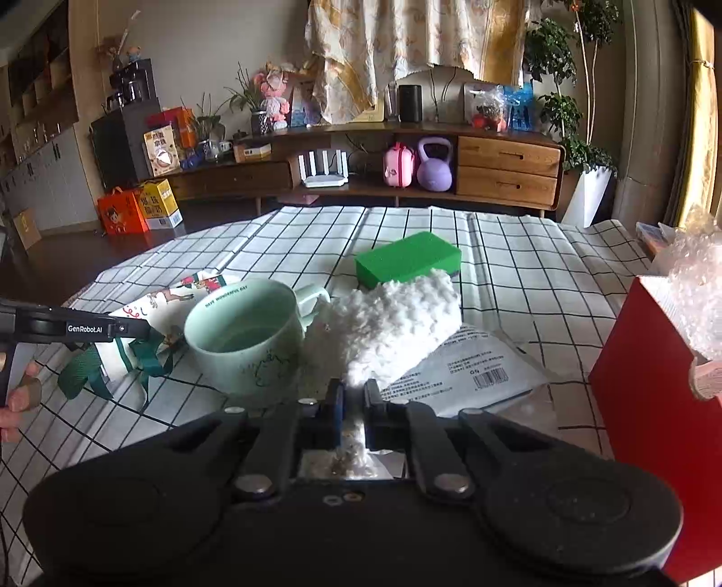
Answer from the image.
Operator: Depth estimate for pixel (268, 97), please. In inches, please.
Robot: 61.1 in
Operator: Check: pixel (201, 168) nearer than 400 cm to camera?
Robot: yes
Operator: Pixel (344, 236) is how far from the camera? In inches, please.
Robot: 18.1 in
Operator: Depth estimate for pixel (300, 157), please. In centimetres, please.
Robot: 160.5 cm
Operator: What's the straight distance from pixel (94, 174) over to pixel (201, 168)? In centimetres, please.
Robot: 124.3 cm
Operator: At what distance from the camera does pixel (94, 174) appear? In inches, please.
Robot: 75.1 in
